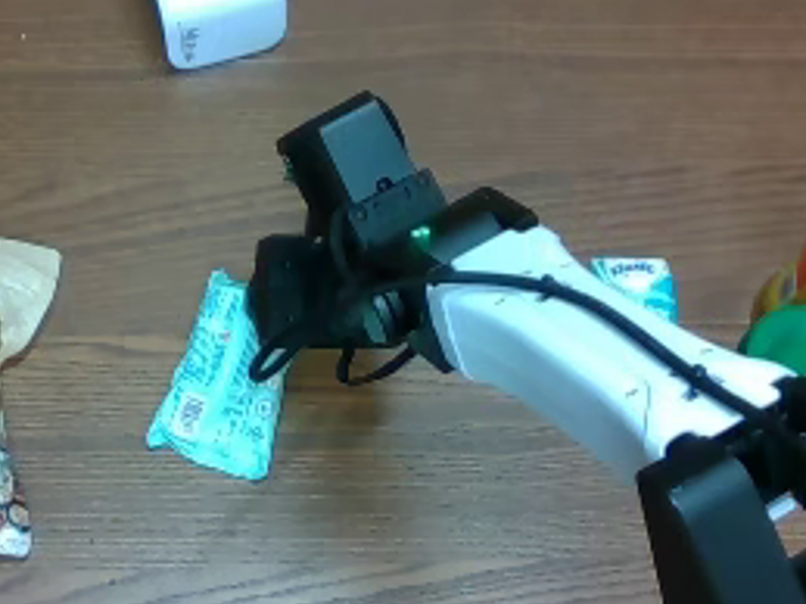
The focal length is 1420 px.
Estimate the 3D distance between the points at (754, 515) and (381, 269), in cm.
24.8
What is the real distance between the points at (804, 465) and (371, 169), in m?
0.274
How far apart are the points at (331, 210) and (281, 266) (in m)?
0.096
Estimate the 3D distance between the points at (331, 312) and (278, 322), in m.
0.039
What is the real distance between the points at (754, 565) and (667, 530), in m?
0.030
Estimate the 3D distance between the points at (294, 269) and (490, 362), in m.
0.223
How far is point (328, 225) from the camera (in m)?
0.746
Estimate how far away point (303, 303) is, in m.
0.834
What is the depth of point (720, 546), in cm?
47.6
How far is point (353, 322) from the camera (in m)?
0.785
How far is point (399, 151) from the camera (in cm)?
71.7
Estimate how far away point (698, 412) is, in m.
0.510
